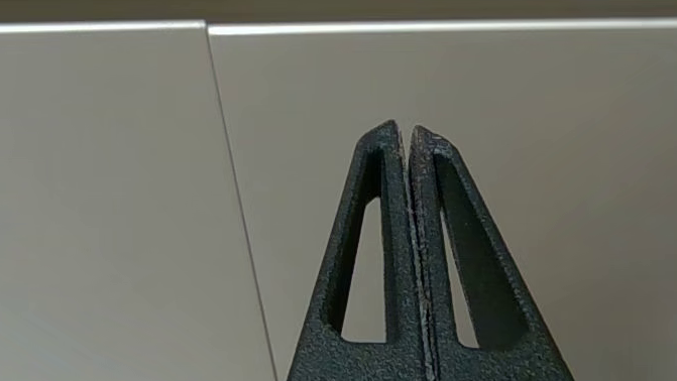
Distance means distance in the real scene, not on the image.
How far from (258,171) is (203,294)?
0.119 metres

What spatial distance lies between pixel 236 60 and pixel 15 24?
10.2 cm

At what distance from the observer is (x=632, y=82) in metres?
0.305

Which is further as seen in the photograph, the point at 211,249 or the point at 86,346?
the point at 86,346

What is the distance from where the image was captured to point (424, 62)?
11.87 inches

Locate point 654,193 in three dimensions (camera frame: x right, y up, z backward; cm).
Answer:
(17.3, -0.1, -35.3)

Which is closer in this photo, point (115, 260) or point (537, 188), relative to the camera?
point (537, 188)

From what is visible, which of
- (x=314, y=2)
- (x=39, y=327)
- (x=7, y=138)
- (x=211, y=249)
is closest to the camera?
(x=314, y=2)

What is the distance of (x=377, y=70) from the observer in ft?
1.000

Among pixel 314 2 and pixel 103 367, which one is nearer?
pixel 314 2

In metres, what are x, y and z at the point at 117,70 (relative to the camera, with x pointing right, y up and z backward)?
(-0.104, 0.057, -0.309)

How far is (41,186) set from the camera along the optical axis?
0.365 metres

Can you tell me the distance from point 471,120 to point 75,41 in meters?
0.191

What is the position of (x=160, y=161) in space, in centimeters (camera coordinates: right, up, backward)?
(-9.4, 1.5, -34.9)

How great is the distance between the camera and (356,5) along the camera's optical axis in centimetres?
29.1

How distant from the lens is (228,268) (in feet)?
1.343

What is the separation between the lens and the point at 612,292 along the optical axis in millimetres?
417

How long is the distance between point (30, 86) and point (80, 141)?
38 mm

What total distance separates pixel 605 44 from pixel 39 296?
37.5cm

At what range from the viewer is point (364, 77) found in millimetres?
308

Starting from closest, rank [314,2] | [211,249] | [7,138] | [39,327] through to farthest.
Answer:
1. [314,2]
2. [7,138]
3. [211,249]
4. [39,327]

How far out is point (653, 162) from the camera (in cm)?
33.8

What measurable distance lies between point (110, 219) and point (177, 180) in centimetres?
5.5
